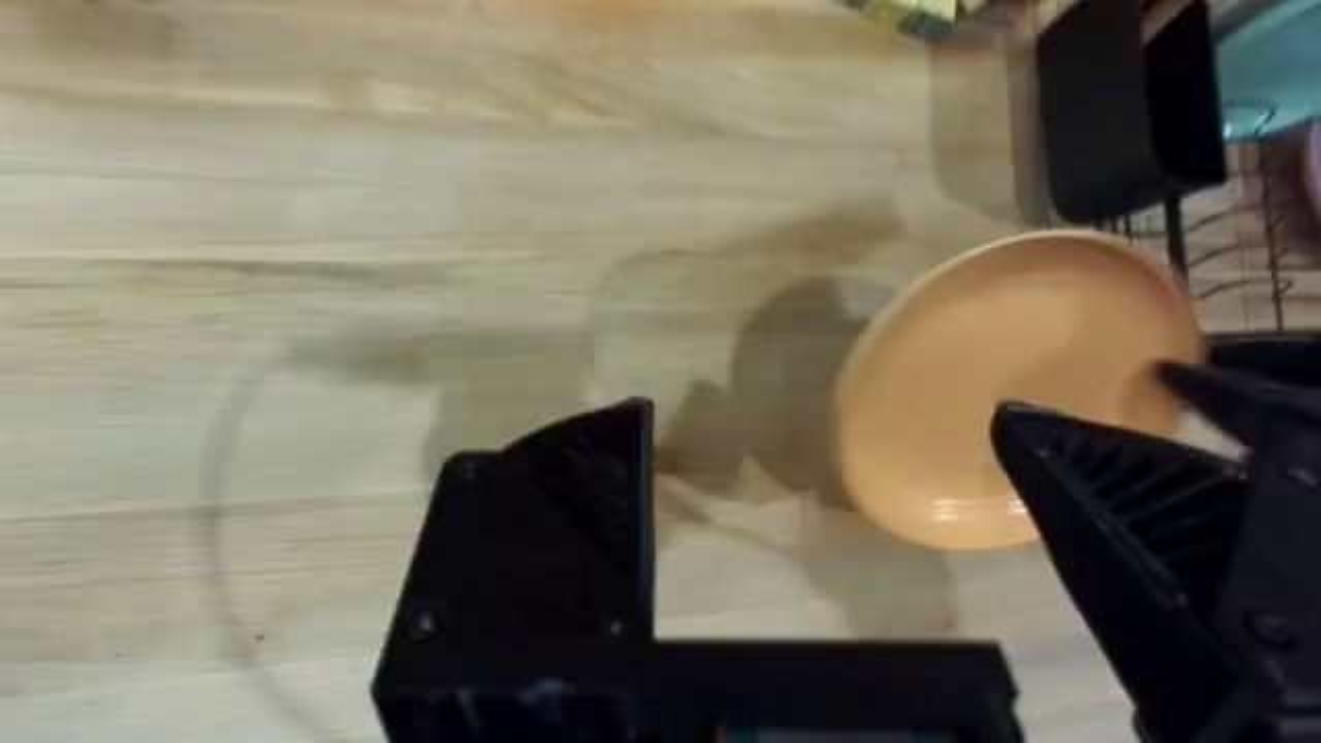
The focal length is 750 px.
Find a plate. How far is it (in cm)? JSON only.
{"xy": [991, 382], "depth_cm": 37.1}
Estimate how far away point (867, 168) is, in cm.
54.4
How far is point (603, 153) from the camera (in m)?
0.49
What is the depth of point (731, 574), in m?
0.50
